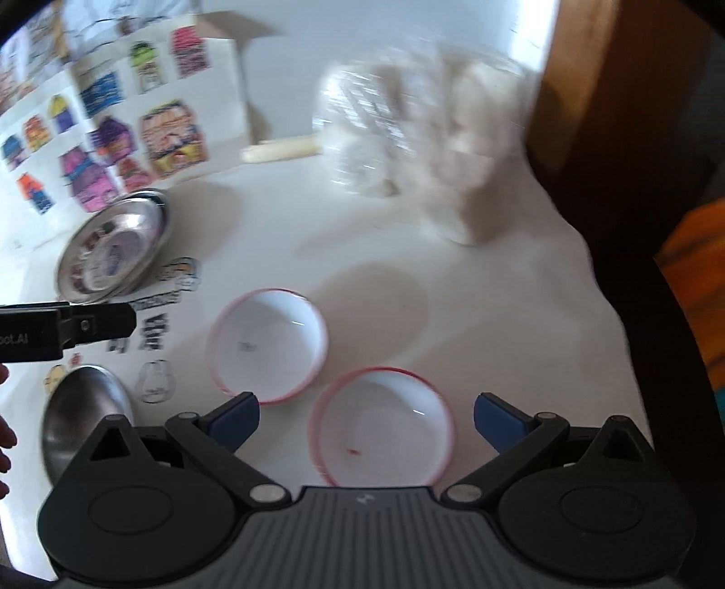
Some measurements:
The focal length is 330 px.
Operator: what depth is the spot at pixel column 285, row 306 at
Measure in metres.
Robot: 0.257 meters
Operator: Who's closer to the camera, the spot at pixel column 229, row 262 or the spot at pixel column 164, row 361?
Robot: the spot at pixel column 164, row 361
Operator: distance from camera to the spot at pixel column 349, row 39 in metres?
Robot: 0.281 meters
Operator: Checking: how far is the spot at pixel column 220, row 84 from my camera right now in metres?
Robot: 0.286 meters
